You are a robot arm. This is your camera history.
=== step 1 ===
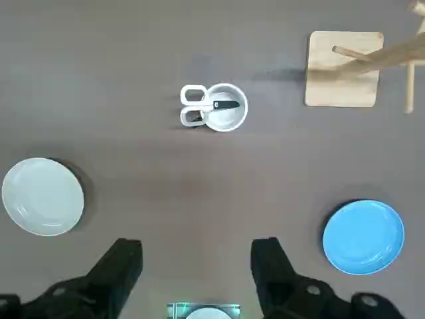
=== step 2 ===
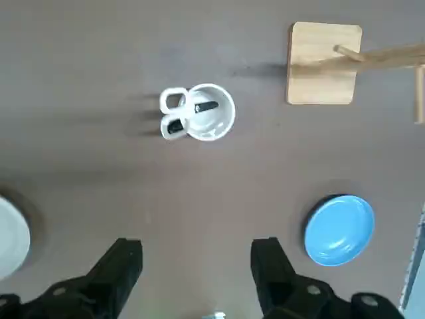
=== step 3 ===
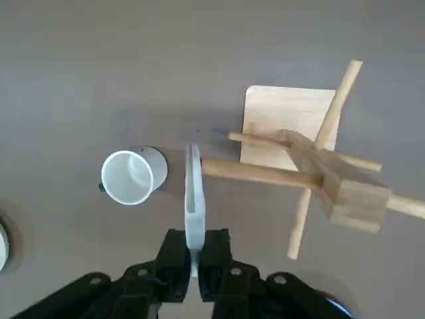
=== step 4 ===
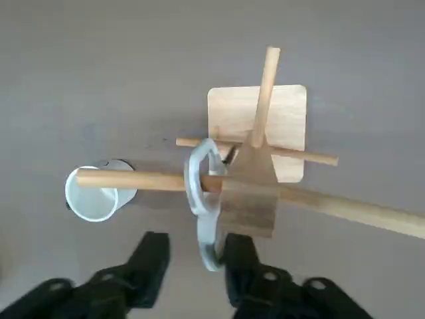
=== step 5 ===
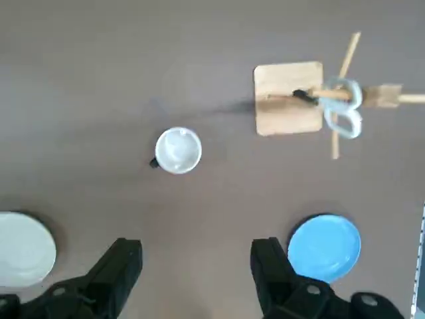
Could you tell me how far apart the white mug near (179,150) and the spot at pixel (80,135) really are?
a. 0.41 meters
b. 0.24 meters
b.
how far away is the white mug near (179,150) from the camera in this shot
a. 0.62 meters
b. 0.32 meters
a.
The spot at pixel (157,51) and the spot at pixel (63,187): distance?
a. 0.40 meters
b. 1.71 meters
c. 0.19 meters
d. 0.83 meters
a.
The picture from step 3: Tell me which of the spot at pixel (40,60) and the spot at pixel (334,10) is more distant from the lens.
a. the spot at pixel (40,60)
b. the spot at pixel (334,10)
a.
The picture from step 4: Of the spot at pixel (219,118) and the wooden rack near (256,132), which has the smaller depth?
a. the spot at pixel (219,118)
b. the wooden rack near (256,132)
b.
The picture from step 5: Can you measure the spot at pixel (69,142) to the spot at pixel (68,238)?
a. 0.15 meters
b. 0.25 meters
b.
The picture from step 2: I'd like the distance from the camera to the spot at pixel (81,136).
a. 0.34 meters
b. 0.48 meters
b.
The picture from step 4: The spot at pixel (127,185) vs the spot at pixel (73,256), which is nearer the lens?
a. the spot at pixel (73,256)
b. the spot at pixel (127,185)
b.
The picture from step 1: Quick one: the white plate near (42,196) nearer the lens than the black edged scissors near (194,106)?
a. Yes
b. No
b.
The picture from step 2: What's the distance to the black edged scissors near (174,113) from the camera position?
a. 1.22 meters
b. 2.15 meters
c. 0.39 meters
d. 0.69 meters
c.
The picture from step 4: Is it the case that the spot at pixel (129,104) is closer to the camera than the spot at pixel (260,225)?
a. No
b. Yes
a.
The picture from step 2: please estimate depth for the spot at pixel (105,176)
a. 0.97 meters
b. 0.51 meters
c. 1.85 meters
b.
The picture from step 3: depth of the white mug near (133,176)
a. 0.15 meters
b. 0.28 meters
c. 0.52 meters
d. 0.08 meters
c.
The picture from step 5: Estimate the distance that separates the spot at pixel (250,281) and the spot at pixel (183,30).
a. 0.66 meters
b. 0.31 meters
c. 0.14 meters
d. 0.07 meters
a.
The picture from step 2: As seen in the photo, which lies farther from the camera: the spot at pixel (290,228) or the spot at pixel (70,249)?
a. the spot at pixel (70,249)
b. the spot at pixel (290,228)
b.
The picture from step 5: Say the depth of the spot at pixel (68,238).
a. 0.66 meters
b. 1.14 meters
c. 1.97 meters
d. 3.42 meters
a.
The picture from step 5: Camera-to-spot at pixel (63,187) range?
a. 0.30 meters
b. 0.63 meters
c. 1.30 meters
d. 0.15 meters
b.
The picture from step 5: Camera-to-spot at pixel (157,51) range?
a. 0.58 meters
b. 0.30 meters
a.
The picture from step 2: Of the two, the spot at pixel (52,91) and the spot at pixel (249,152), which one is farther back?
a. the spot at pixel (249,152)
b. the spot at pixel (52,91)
a.
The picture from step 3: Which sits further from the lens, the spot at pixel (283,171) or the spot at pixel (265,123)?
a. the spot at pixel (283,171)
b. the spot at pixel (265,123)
b.
